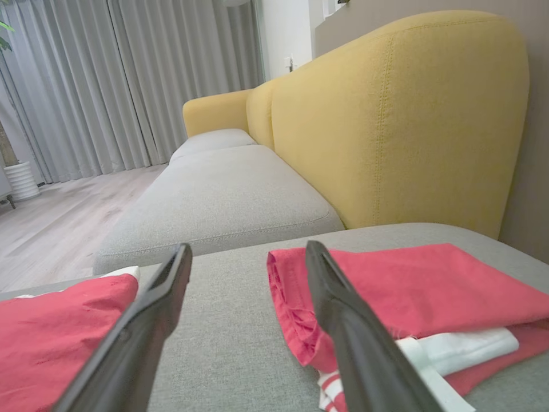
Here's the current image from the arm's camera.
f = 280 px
How far back from pixel (287,384) is pixel (548,244) along the optical axis?
Answer:
0.35m.
Guess how far pixel (464,131) is from the lens.
Answer:
0.53m.
What depth does the camera see pixel (104,92) at?
Answer:
3.12m.
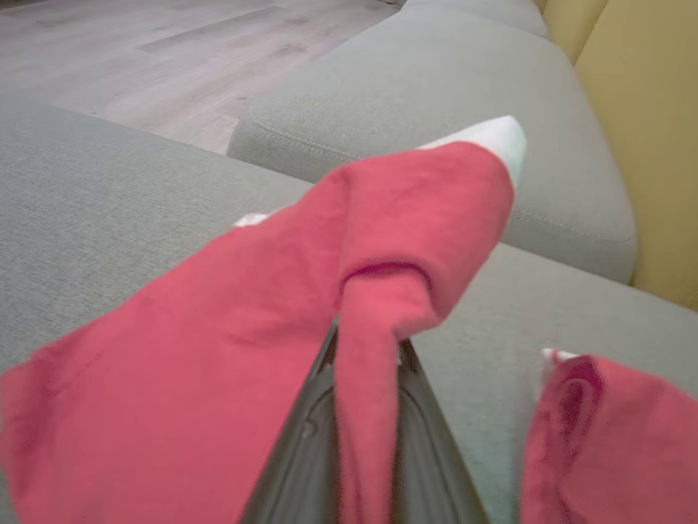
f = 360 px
Guess how far pixel (640,96) is from the lens.
Answer:
0.63m.
What depth does the camera see pixel (195,167) at?
Answer:
0.30m.
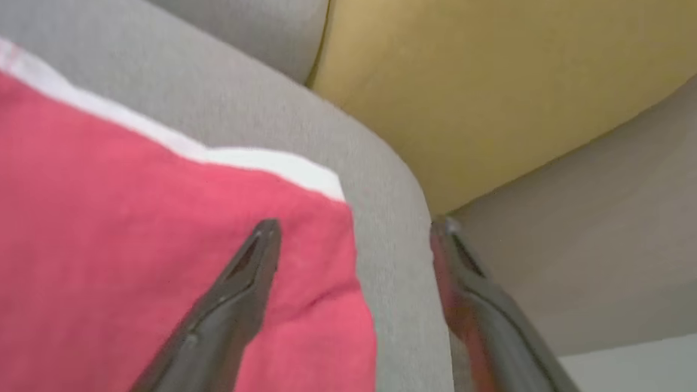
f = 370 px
Guess how far pixel (617,66) is from the lens.
Answer:
0.35m.
What depth does the camera see pixel (695,30) at?
Answer:
0.33m.
